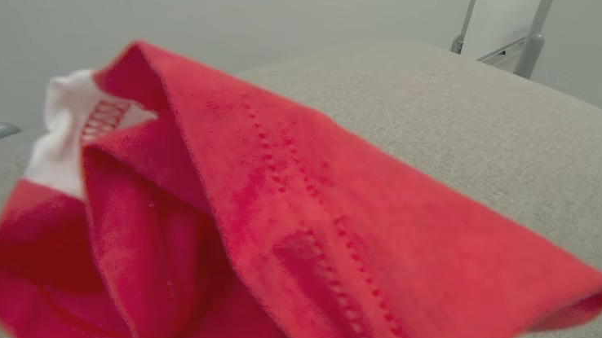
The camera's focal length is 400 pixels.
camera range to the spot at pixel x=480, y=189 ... 11in
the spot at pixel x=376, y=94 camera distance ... 15in
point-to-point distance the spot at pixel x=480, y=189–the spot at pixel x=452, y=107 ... 5in
